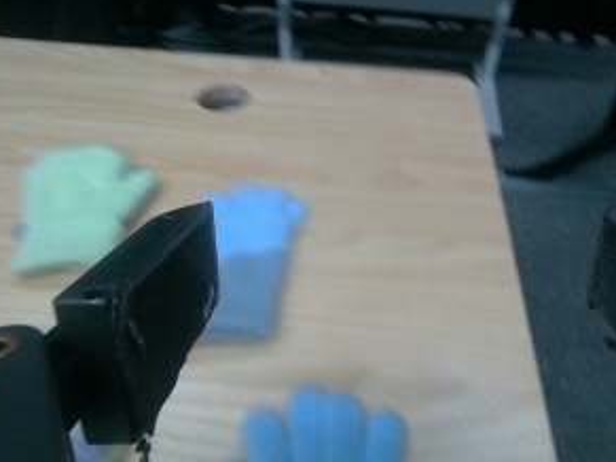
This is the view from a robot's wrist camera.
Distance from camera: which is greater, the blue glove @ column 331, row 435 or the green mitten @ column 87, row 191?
The green mitten lies farther out.
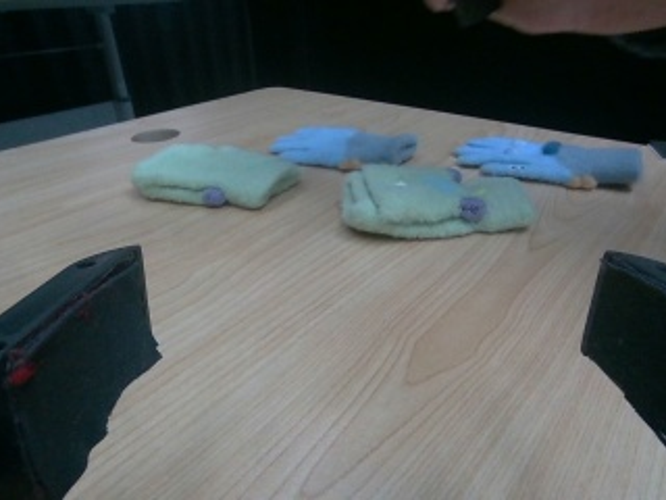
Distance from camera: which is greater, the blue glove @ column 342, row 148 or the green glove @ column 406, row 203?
The blue glove lies farther out.
